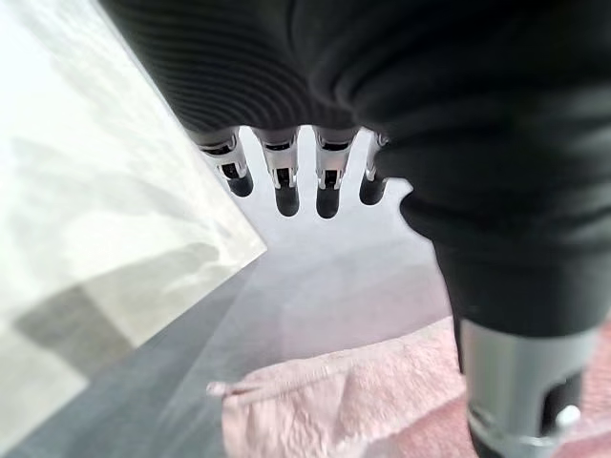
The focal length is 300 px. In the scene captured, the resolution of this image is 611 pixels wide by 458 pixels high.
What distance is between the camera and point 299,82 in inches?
2.73

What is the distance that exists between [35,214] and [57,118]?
67mm

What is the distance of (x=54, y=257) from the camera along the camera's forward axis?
11.8cm

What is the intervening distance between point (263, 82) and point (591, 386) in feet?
1.216

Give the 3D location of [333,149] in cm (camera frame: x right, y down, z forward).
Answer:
(0.9, -4.1, 12.5)

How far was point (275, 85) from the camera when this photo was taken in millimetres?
71

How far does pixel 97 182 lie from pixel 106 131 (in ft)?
0.156

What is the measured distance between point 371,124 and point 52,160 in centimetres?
15.6

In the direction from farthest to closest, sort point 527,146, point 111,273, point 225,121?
point 111,273, point 225,121, point 527,146

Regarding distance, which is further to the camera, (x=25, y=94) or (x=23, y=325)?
(x=25, y=94)

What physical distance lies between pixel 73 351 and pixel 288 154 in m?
0.113

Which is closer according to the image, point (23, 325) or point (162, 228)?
point (23, 325)

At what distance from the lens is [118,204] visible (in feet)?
0.517

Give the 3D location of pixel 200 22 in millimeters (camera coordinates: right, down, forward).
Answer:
(-20, -40, 54)

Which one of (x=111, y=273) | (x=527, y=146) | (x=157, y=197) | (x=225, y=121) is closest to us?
(x=527, y=146)

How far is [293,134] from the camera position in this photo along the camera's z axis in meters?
0.116

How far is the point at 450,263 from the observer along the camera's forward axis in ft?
0.201

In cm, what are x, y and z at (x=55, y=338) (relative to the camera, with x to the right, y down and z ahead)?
(-9.0, 3.2, 10.5)

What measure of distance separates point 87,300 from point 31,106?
106mm

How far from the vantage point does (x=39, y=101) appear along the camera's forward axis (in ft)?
0.497

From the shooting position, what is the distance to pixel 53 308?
108 mm

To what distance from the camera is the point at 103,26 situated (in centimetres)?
24.9

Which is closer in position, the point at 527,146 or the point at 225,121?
the point at 527,146
